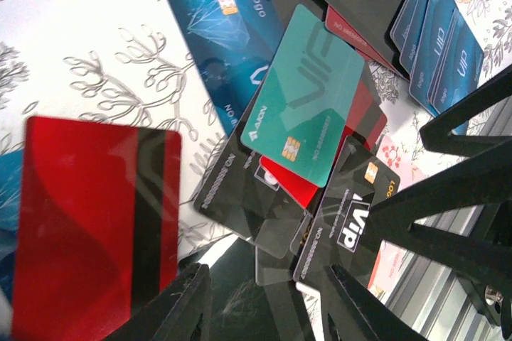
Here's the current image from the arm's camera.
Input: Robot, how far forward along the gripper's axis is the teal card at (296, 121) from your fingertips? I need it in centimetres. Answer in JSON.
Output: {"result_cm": 8.3}
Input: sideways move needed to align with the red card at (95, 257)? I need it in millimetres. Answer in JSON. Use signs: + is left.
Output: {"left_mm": 63}
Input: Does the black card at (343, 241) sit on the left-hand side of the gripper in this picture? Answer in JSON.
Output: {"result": false}
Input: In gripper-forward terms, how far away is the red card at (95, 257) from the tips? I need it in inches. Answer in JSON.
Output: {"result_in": 0.6}
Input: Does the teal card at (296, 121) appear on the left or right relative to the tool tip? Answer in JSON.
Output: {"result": "right"}
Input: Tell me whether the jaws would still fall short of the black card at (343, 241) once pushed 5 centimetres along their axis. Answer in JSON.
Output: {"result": true}
